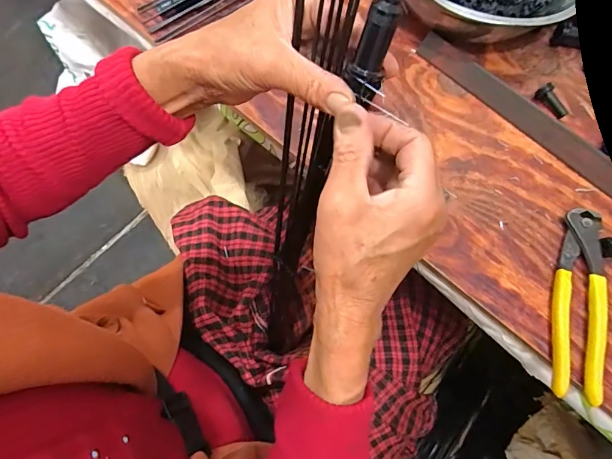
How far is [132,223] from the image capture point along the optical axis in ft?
4.148

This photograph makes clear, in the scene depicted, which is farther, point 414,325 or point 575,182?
point 414,325

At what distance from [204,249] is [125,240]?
0.839 metres

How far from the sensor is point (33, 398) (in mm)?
192

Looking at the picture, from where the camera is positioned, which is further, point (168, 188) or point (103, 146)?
point (168, 188)

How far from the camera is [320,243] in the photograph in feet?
0.770

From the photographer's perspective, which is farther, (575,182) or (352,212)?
(575,182)

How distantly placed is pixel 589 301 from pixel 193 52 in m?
0.378

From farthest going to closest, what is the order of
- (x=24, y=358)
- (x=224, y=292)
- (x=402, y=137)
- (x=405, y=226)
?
1. (x=224, y=292)
2. (x=402, y=137)
3. (x=405, y=226)
4. (x=24, y=358)

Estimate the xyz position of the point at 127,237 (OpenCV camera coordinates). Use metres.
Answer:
(-0.548, 0.025, 1.253)

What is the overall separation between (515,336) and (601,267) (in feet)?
0.328

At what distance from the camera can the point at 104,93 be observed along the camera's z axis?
28.7 cm

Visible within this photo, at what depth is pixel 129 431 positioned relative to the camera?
0.804ft

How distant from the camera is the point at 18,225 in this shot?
0.342m

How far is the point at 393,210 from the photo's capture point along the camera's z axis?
231 millimetres

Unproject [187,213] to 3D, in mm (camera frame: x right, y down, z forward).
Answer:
(-167, -22, 575)

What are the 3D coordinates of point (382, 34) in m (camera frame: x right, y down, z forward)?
(0.044, -0.112, 0.235)

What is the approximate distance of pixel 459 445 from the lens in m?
0.995

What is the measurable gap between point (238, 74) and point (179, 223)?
0.353 metres

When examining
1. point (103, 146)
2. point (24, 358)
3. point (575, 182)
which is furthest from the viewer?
point (575, 182)

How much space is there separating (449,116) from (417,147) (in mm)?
222

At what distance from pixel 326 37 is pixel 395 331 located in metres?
0.392

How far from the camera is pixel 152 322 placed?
43.3 cm
